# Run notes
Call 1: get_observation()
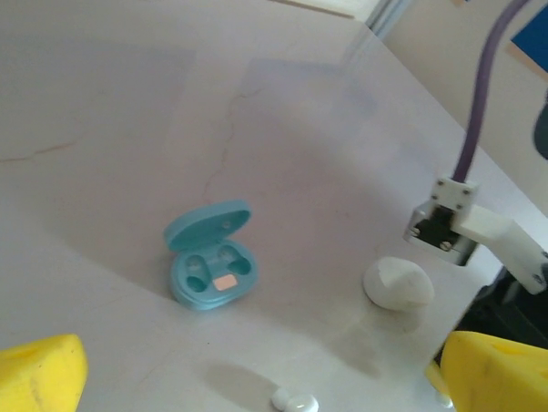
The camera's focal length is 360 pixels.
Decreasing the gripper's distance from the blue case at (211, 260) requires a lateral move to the left.
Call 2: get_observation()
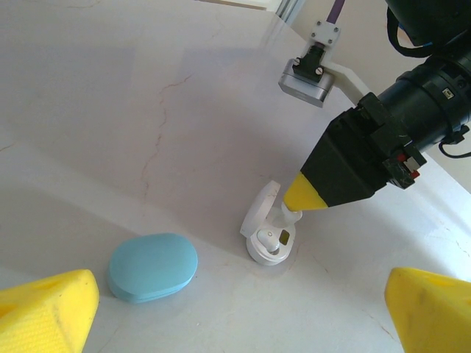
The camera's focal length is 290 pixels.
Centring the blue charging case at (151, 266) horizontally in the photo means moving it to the right.
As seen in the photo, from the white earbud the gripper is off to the left.
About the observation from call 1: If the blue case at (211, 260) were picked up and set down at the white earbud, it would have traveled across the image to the right.
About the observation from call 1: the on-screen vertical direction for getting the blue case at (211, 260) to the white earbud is down
